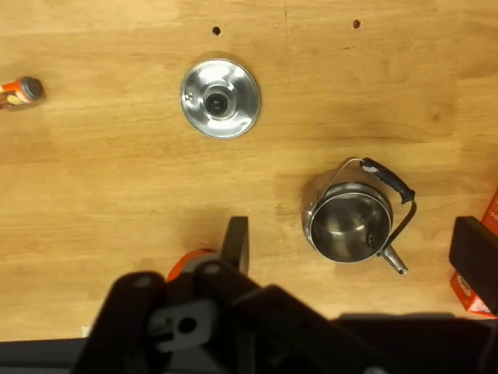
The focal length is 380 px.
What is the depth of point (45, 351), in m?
1.08
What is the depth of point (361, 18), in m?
0.43
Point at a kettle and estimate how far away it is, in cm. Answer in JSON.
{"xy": [336, 234], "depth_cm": 48.6}
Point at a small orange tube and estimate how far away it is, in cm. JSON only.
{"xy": [13, 93], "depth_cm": 43.4}
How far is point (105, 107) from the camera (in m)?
0.47
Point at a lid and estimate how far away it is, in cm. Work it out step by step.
Location: (201, 114)
Opposite edges: (220, 58), (220, 138)
Span in the image = 138 - 58 = 80 px
Real span ≈ 9.4 cm
Distance from the camera = focal length × real span / span in the image = 380 × 9.4 / 80 = 44.6 cm
